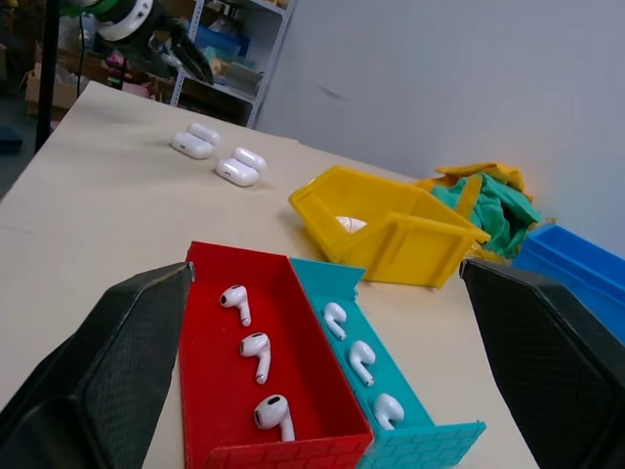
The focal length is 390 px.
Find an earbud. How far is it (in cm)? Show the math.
Position in the image: (271, 412)
Edge pixels: (255, 424), (290, 416)
Size in the image = sqrt((290 - 255)**2 + (424 - 416)**2) = 36 px
True size ~ 1.8 cm
Depth = focal length * true size / size in the image = 390 * 1.8 / 36 = 19.5 cm
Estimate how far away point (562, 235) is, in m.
0.608
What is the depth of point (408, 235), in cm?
37.5
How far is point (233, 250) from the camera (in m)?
0.277
